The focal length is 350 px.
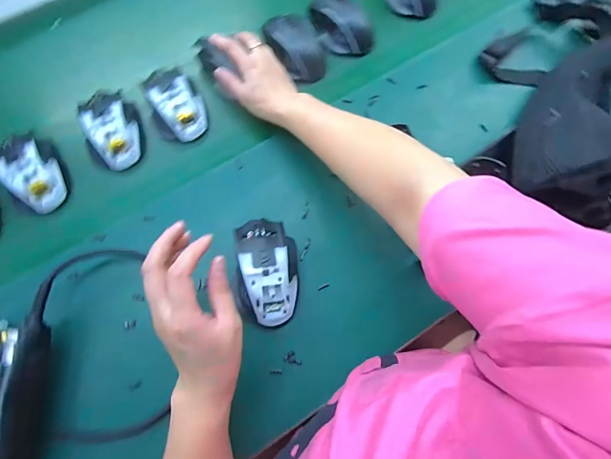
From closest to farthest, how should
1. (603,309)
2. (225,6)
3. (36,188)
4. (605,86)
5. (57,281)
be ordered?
(603,309) < (57,281) < (36,188) < (605,86) < (225,6)

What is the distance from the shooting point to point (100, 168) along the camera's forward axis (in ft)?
1.406

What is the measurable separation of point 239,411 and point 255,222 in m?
0.199

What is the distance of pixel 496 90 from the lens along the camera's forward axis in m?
0.512

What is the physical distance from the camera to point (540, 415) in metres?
0.174

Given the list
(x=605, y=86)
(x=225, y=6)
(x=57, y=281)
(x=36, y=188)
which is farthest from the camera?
(x=225, y=6)

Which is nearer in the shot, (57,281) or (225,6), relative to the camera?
(57,281)

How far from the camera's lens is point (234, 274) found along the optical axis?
1.225 ft

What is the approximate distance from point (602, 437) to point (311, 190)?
341 mm

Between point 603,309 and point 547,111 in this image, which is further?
point 547,111

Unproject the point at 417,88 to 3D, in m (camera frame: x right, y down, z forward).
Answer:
(0.152, -0.196, 0.505)

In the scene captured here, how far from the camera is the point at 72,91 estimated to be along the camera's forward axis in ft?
1.693

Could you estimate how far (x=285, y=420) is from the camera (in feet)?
1.168

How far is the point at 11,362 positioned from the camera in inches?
11.98

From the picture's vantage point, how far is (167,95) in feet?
1.414

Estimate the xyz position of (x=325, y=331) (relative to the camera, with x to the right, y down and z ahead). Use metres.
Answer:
(0.020, 0.112, 0.388)

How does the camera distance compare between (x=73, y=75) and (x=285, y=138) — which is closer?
(x=285, y=138)

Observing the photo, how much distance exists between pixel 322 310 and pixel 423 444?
0.631 feet

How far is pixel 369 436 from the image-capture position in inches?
9.22

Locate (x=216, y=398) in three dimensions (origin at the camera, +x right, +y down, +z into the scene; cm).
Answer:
(-7.2, 13.4, 27.2)

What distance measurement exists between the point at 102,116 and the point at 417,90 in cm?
42.4

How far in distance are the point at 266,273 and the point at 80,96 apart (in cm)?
44.6

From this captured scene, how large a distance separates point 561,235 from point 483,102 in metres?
0.361
